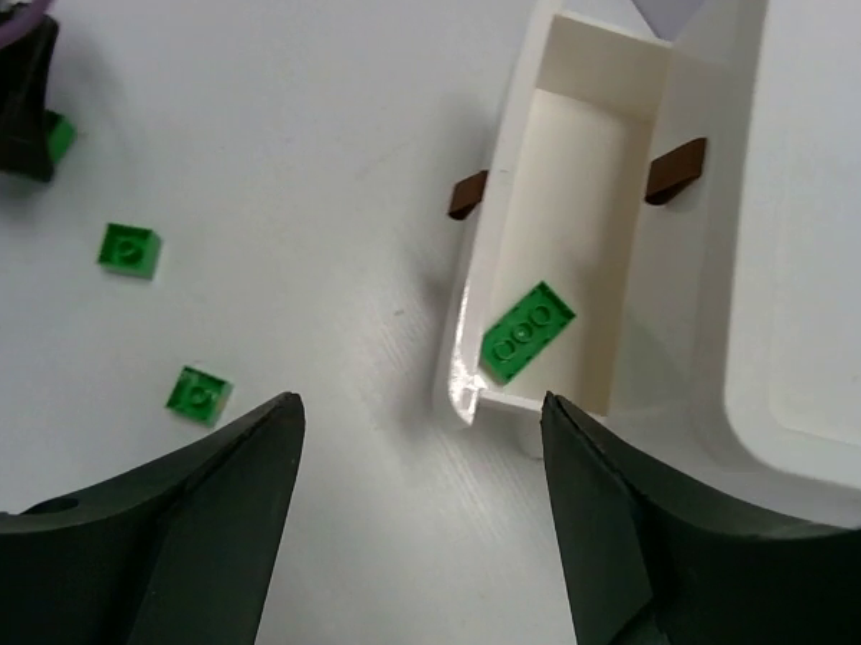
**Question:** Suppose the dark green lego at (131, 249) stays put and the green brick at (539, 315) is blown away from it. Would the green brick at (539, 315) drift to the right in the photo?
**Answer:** yes

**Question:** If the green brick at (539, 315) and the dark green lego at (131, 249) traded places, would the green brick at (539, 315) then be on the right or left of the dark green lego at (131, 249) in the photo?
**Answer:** left

